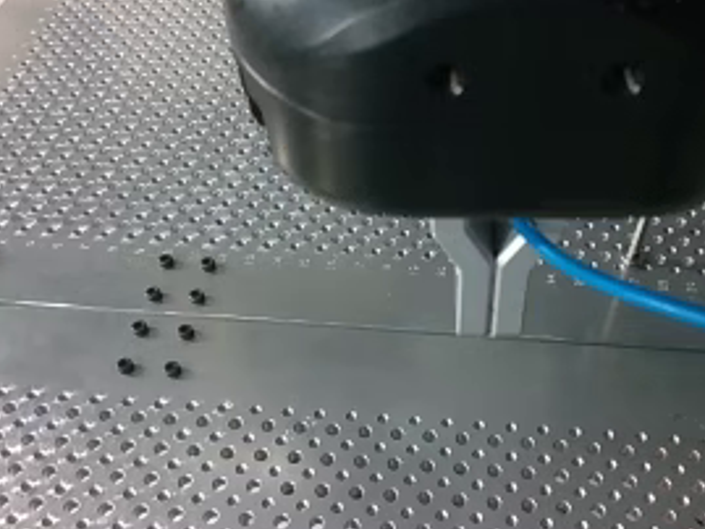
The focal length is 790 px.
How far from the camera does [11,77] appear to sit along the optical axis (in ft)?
2.455

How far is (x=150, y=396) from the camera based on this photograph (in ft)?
1.695

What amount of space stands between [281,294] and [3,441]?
0.626 feet

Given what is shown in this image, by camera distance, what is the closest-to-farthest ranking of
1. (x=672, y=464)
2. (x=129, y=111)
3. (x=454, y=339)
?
(x=672, y=464)
(x=454, y=339)
(x=129, y=111)

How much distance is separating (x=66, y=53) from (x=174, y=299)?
330 millimetres

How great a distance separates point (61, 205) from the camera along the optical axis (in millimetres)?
636

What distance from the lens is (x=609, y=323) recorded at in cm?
53.3

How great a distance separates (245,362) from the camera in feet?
1.737

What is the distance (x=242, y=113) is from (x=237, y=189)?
0.096m

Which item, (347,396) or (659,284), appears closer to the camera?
(347,396)

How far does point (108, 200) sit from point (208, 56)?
0.196 m

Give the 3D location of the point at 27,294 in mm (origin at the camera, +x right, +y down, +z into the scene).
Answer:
(-223, 21, 578)

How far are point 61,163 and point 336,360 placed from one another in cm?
30.0

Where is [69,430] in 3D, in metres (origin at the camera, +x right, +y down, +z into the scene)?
(-0.170, 0.101, 0.504)

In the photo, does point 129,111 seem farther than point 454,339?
Yes

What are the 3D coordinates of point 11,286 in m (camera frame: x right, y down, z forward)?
(-0.236, 0.016, 0.584)

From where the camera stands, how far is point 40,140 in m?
0.690

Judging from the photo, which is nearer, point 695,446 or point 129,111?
point 695,446

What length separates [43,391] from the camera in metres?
0.525

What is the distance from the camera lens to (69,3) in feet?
2.707

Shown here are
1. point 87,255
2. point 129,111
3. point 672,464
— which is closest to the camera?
point 672,464

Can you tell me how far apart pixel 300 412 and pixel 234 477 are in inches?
2.18

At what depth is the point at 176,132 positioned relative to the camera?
690mm
